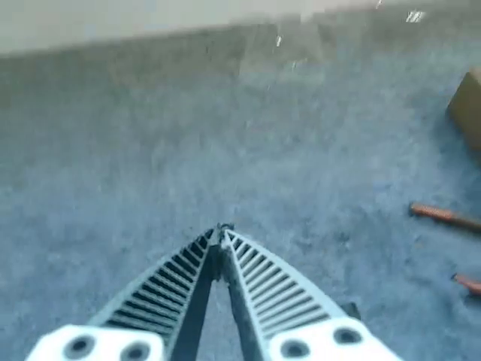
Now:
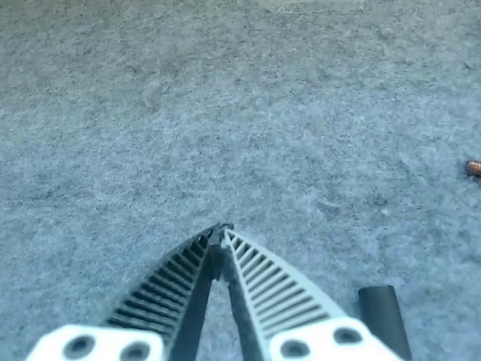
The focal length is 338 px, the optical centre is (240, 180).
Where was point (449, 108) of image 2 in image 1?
[396, 163]
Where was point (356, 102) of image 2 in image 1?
[324, 160]
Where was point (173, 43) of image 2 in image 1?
[174, 118]
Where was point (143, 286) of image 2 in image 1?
on the gripper
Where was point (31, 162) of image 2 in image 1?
[59, 217]
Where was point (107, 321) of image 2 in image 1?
on the gripper
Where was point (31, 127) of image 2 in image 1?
[57, 188]
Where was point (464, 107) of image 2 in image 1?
[407, 162]
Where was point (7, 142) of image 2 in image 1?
[37, 201]
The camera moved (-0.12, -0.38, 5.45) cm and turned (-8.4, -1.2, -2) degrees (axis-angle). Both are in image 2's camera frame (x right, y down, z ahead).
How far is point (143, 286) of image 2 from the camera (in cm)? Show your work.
In image 1: it moves with the camera, so can't triangulate
Depth: about 9.1 cm
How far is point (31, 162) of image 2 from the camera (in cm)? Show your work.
In image 1: (59, 217)
Lens distortion: small
With the camera's turn undone = (59, 217) rotated by (8.4, 1.2, 2) degrees = (68, 161)
Parallax in x = 68 - 31 = 37 px
Pixels from centre = 68 - 240 = -172 px
Depth = (focal length * move right - pixels from centre * move ahead) / parallax = (338 * (-0.12) - (-172) * 5.45) / 37 = (-40.56 - (-937.4)) / 37 = 896.84 / 37 = 24.2 cm
